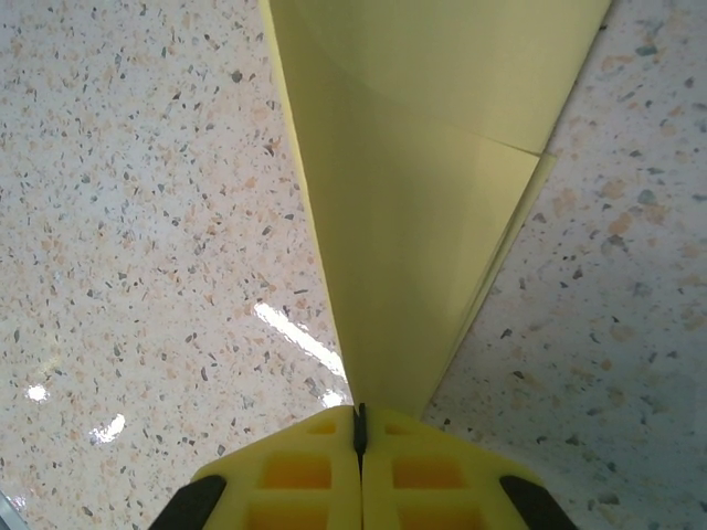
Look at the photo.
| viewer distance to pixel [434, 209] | 9.8 cm |
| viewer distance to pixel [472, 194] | 9.4 cm |
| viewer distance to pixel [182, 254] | 13.2 cm |
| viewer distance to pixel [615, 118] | 8.4 cm |
